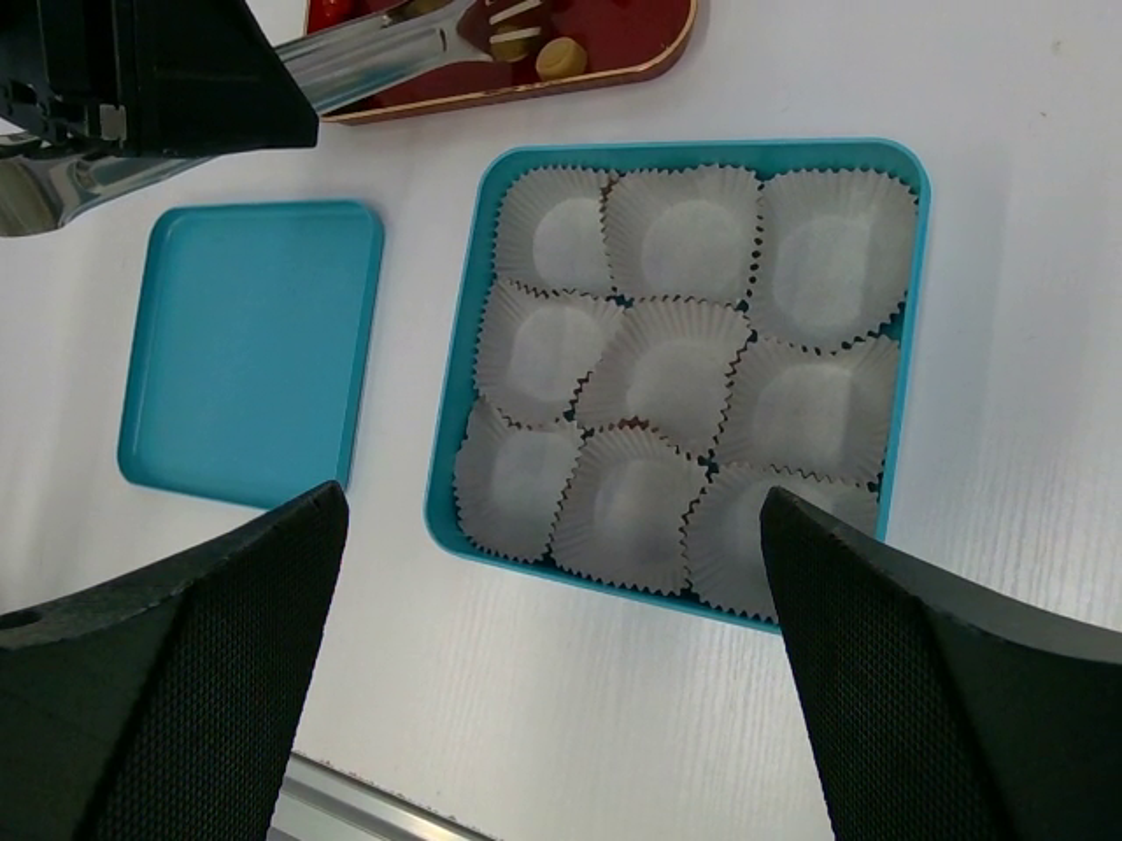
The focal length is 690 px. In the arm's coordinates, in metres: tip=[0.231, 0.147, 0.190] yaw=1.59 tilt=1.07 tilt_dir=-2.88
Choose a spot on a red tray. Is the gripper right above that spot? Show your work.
Red tray: at (633, 39)
Where the gripper would land: (698, 513)
Offset right in the image ≈ -0.031 m
Offset up in the image ≈ 0.238 m
Image right, in the arm's axes = (cos(yaw), sin(yaw)) = (cos(1.59), sin(1.59)) = (-0.019, 1.000)
Image up, in the arm's axes = (-sin(yaw), cos(yaw)) = (-1.000, -0.019)
Move = offset right × image right + offset up × image up = -0.031 × (-0.019, 1.000) + 0.238 × (-1.000, -0.019) = (-0.237, -0.036) m
Target = tip + move = (0.231, 0.147) + (-0.237, -0.036) = (-0.006, 0.111) m
Distance to move = √((-0.237)² + (-0.036)²) = 0.240 m
Lined up (within 0.02 m)? 0.240 ≥ 0.02, so no
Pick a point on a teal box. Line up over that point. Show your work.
Teal box: at (765, 156)
Where the gripper would land: (698, 513)
Offset right in the image ≈ 0.034 m
Offset up in the image ≈ 0.142 m
Image right, in the arm's axes = (cos(yaw), sin(yaw)) = (cos(1.59), sin(1.59)) = (-0.019, 1.000)
Image up, in the arm's axes = (-sin(yaw), cos(yaw)) = (-1.000, -0.019)
Move = offset right × image right + offset up × image up = 0.034 × (-0.019, 1.000) + 0.142 × (-1.000, -0.019) = (-0.143, 0.031) m
Target = tip + move = (0.231, 0.147) + (-0.143, 0.031) = (0.088, 0.178) m
Distance to move = √((-0.143)² + 0.031²) = 0.146 m
Lined up already (within 0.02 m)? 0.146 ≥ 0.02, so no
